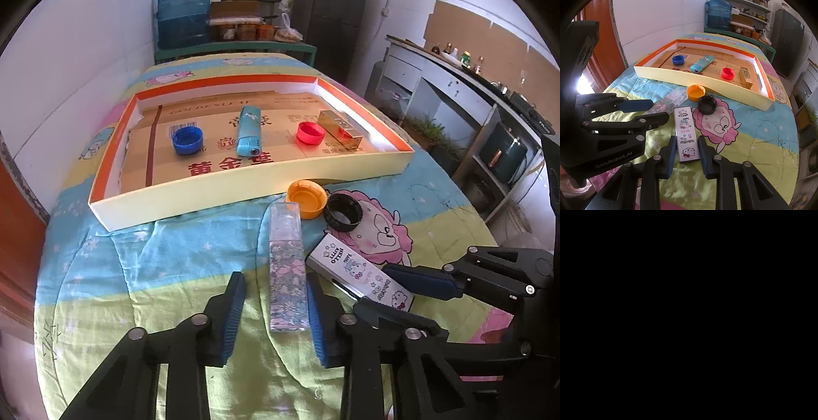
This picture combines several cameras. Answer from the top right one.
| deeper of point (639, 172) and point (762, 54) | point (762, 54) |
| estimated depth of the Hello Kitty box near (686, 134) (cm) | 12.2 |
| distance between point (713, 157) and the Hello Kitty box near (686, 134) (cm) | 5.1 |
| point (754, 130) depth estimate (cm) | 13.1 |
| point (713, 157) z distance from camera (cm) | 7.9 |
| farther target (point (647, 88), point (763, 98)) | point (647, 88) |
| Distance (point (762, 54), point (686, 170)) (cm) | 64.3 |
